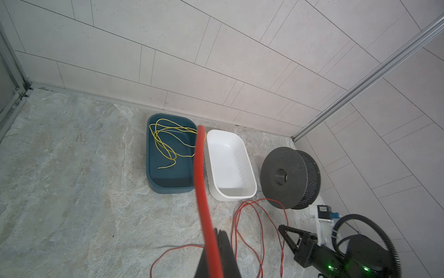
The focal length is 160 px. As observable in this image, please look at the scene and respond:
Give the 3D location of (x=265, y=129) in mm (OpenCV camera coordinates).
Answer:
(288, -96, 878)

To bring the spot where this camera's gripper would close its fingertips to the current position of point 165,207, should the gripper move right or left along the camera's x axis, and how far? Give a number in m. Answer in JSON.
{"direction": "left", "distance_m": 0.134}

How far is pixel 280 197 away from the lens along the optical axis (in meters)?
0.53

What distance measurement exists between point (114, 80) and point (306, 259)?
722 millimetres

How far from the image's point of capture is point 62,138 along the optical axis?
1.324 ft

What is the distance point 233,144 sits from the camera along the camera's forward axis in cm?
64.3

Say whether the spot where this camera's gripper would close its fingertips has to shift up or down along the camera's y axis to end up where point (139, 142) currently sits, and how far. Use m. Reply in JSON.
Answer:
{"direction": "up", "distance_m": 0.066}

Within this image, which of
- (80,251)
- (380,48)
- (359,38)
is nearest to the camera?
(80,251)

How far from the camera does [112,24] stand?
0.40 metres

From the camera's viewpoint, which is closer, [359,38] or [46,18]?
[46,18]

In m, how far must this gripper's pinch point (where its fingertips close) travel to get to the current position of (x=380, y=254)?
0.38

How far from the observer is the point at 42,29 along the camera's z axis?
37.9cm

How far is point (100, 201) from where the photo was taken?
368 millimetres

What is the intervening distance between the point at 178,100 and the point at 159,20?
0.812 feet

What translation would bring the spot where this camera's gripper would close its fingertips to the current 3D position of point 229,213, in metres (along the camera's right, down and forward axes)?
(0.048, 0.145, 0.404)

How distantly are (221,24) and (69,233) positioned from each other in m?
0.60

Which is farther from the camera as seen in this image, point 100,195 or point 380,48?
point 380,48

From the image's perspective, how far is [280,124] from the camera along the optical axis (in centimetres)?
86.0

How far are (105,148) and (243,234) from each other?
47.0 centimetres

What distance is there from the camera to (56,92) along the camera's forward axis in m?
0.46

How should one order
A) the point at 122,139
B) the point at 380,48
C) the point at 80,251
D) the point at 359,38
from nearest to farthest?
the point at 80,251, the point at 122,139, the point at 359,38, the point at 380,48

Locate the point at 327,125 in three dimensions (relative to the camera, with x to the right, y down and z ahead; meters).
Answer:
(0.603, -0.113, 0.828)

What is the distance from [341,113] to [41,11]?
112.1 cm

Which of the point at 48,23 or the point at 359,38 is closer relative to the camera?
the point at 48,23

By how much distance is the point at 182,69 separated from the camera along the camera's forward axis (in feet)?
1.71

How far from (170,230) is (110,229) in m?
0.13

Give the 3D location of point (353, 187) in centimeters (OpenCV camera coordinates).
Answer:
(63.8, 16.7, 70.9)
